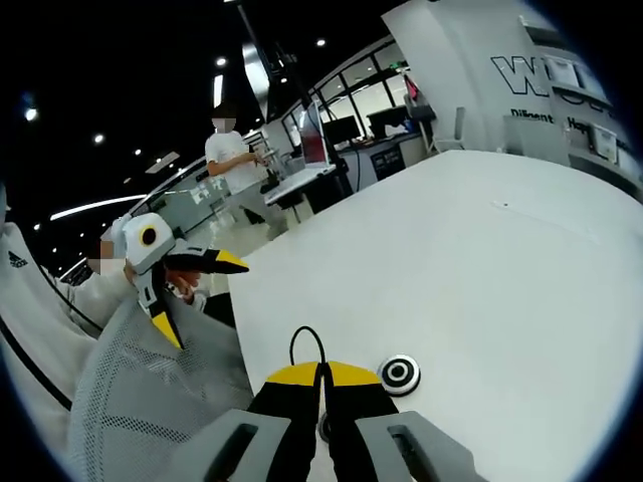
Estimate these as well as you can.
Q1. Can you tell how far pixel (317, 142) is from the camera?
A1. approximately 66.4 cm

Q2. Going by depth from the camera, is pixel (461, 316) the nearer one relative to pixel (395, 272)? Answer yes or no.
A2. yes

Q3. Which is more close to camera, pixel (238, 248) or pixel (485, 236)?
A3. pixel (485, 236)

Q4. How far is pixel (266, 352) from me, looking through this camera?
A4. approximately 27.4 cm

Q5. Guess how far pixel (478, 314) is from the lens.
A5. approximately 19.3 cm

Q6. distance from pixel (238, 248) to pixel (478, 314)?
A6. approximately 267.4 cm

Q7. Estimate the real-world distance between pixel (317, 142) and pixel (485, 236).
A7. approximately 60.3 cm

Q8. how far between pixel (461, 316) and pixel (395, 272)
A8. approximately 12.7 cm

